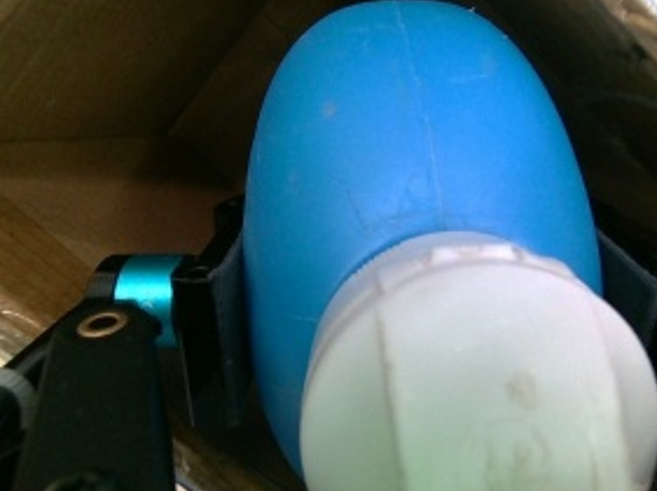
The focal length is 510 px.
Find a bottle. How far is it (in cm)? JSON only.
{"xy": [452, 368], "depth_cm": 5.4}
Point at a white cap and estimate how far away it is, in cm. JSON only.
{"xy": [480, 396], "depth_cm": 5.2}
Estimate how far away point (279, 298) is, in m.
0.082
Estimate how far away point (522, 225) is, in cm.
8.0
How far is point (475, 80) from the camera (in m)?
0.087
